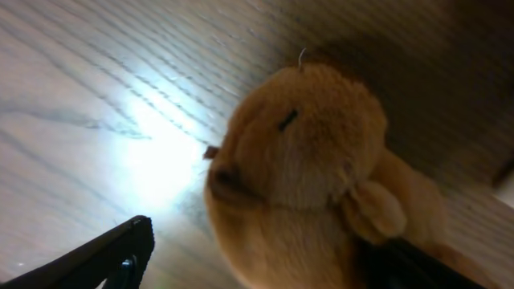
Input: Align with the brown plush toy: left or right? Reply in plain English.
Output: Right.
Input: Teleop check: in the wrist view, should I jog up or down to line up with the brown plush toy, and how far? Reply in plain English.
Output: 2.7 cm up in the tool frame.
